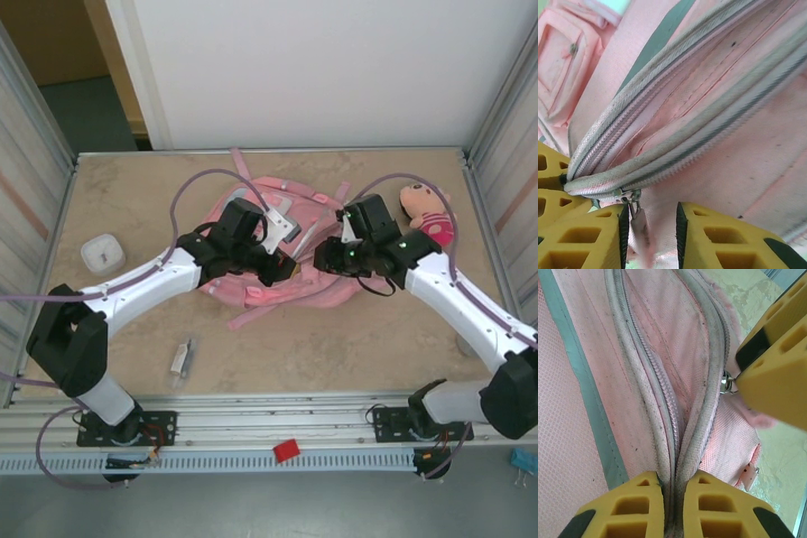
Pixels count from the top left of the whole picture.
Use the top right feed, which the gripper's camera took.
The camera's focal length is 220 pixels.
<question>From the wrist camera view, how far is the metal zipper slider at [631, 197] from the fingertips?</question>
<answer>11 millimeters.</answer>
